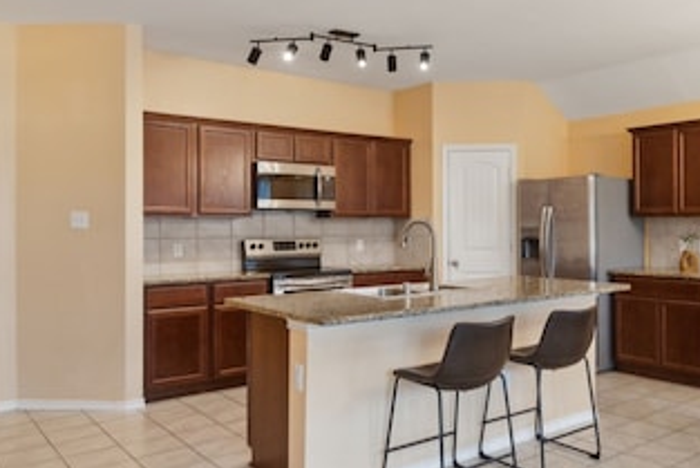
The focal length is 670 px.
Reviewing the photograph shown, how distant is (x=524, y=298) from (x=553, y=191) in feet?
8.59

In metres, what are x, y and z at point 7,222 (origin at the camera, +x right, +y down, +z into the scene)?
(-2.33, -0.08, 5.14)

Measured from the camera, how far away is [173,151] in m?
5.59

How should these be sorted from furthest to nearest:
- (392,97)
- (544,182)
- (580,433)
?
(392,97), (544,182), (580,433)

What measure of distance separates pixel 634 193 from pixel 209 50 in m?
3.86

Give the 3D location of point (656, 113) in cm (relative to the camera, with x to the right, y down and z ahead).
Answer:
(285, -113, 587)

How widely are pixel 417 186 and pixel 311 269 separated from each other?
4.47 feet

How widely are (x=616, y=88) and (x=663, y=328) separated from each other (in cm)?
225

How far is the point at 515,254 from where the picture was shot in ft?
20.7

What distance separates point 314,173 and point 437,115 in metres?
1.34

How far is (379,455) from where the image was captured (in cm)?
341

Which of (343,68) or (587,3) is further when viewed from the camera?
(343,68)

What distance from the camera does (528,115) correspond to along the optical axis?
6441mm

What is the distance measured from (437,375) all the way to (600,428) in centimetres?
175

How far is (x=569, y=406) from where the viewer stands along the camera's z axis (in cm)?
426

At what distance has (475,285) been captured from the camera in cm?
426

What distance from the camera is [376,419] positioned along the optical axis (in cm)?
341

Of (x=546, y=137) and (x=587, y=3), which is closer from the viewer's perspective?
(x=587, y=3)

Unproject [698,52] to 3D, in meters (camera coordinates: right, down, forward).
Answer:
(2.83, -1.47, 5.08)

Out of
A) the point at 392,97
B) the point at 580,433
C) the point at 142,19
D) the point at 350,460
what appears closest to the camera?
the point at 350,460

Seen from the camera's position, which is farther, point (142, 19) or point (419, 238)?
point (419, 238)

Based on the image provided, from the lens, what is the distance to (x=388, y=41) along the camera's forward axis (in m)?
5.27

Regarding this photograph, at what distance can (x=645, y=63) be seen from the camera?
5.52 meters
